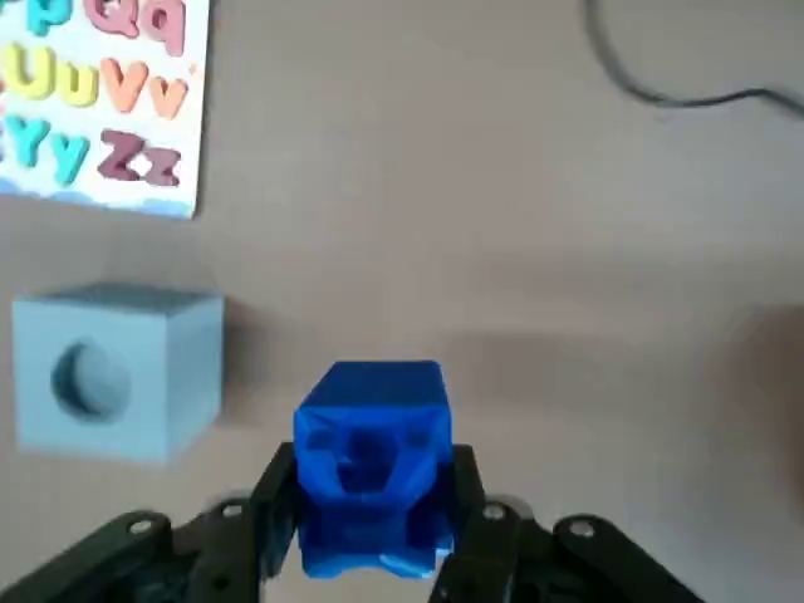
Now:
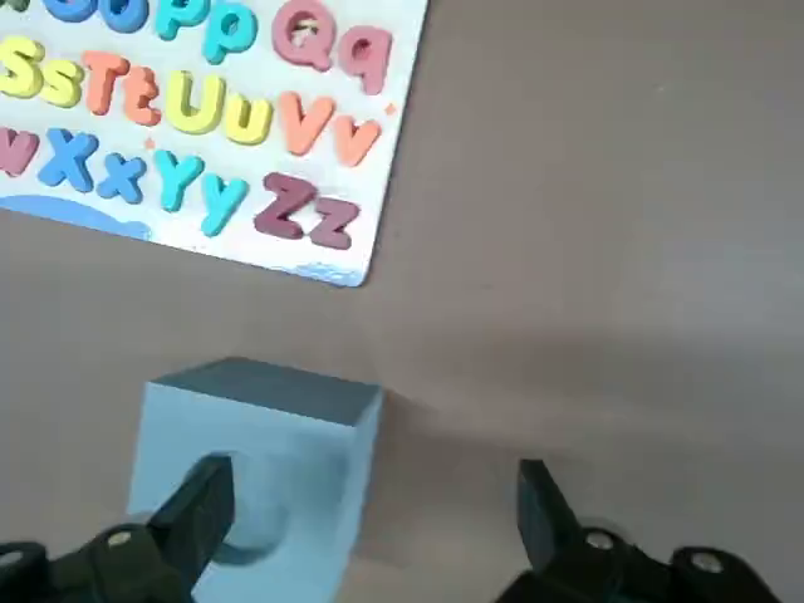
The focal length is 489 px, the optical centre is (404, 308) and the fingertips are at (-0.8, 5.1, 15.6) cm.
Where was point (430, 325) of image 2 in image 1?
[253, 243]
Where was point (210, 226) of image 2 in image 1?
[62, 177]
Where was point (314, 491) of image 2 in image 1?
[146, 365]
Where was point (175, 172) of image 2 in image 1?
[26, 134]
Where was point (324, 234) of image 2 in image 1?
[156, 177]
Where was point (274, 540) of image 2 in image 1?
[123, 403]
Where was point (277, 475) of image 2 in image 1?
[118, 358]
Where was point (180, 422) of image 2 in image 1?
[41, 327]
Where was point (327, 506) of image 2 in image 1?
[157, 375]
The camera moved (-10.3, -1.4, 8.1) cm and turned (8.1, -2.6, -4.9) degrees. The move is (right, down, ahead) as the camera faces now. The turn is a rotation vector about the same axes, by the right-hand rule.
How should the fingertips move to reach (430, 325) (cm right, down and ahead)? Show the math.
Match in image 1: (253, 243)
Lens distortion: small
With the camera's turn undone = (253, 243) rotated by (-8.1, 2.6, 4.9) degrees = (281, 301)
Disparity in x = 281 - 430 = -149 px
Pixels from centre = 281 - 404 = -123 px
Depth = (focal length × move right - pixels from centre × move ahead) / disparity = (489 × (-10.3) - (-123) × 8.1) / (-149) = (-5036.7 - (-996.3)) / (-149) = -4040.4 / (-149) = 27.1 cm
Right of the camera = (x - centre x) × depth / focal length = (430 - 404) × 27.1 / 489 = 1.4 cm
Down from the camera = (y - centre y) × depth / focal length = (325 - 308) × 27.1 / 489 = 0.9 cm
Offset = (right, down, depth) - fingertips = (1.4, 0.9, 27.1) - (-0.8, 5.1, 15.6) = (2.2, -4.2, 11.5) cm
Would the fingertips close on that exact spot? no
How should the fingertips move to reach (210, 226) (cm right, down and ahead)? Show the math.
Match in image 1: (62, 177)
Lens distortion: small
With the camera's turn undone = (62, 177) rotated by (-8.1, 2.6, 4.9) degrees = (112, 226)
Disparity in x = 112 - 210 = -98 px
Pixels from centre = 112 - 404 = -292 px
Depth = (focal length × move right - pixels from centre × move ahead) / disparity = (489 × (-10.3) - (-292) × 8.1) / (-98) = (-5036.7 - (-2365.2)) / (-98) = -2671.5 / (-98) = 27.3 cm
Right of the camera = (x - centre x) × depth / focal length = (210 - 404) × 27.3 / 489 = -10.8 cm
Down from the camera = (y - centre y) × depth / focal length = (226 - 308) × 27.3 / 489 = -4.6 cm
Offset = (right, down, depth) - fingertips = (-10.8, -4.6, 27.3) - (-0.8, 5.1, 15.6) = (-10.0, -9.7, 11.7) cm
Would the fingertips close on that exact spot? no
